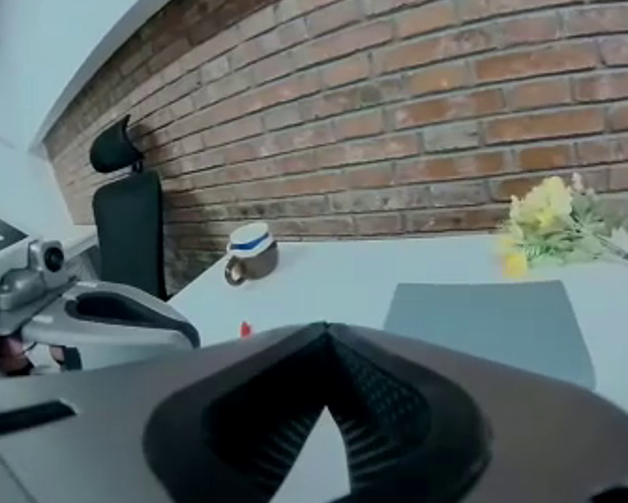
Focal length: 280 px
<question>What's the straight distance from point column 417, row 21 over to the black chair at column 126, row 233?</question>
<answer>106.9 centimeters.</answer>
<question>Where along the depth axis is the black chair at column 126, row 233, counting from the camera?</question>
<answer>91.6 centimeters.</answer>
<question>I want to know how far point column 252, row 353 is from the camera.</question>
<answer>8.7 centimeters.</answer>
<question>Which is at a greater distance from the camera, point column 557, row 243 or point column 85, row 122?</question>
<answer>Point column 85, row 122.</answer>
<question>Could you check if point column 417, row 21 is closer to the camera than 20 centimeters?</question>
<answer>No.</answer>
